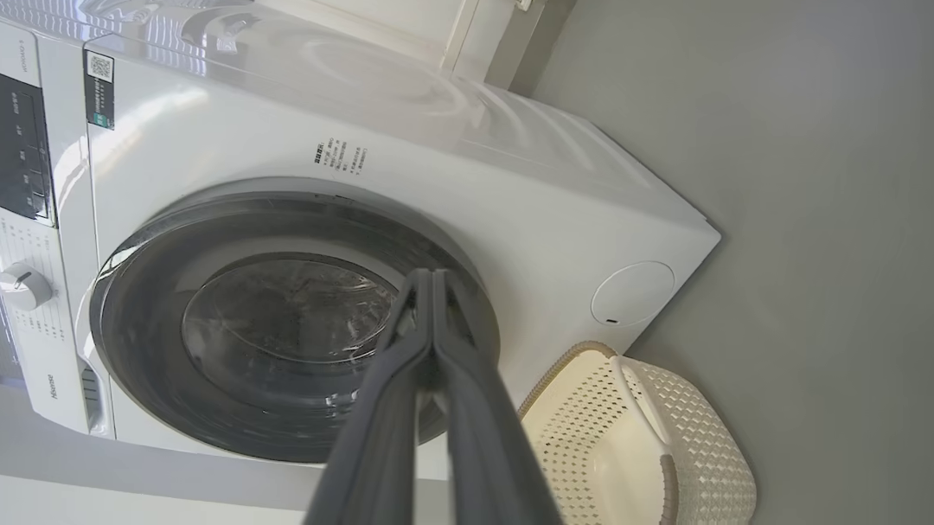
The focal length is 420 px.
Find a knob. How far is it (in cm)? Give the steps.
Location: (23, 287)
Endpoints: (11, 265), (36, 308)
Size in the image = √((36 - 11)² + (308 - 265)²) = 50 px
True size ≈ 5.4 cm
Depth = focal length · true size / size in the image = 420 · 5.4 / 50 = 45.4 cm
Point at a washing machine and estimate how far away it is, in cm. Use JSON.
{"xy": [419, 137], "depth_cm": 40.7}
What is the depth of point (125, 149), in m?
0.378
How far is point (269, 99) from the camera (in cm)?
36.8
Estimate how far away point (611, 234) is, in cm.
45.6
